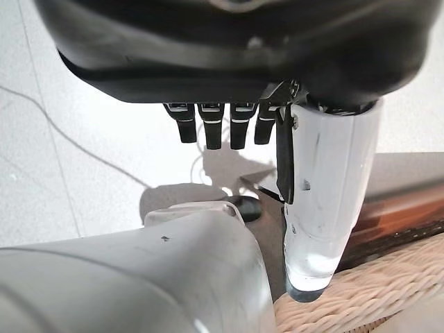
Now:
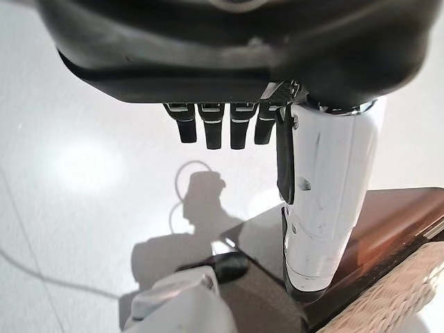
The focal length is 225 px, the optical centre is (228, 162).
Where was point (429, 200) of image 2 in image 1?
out of view
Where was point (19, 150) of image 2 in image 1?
[52, 52]
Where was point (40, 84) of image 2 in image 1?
out of view
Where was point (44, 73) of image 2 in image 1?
out of view
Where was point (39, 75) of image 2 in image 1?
out of view
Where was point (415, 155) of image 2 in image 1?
out of view
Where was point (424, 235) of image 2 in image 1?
out of view
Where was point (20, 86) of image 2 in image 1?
out of view
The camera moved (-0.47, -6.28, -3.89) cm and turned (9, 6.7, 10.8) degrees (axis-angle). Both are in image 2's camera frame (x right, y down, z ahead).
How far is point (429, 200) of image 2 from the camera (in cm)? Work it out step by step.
Same point in image 1: out of view, so can't triangulate
Depth by eye ≈ 30.6 cm
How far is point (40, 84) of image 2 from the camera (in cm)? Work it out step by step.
Same point in image 1: out of view, so can't triangulate
Depth by eye ≈ 60.2 cm
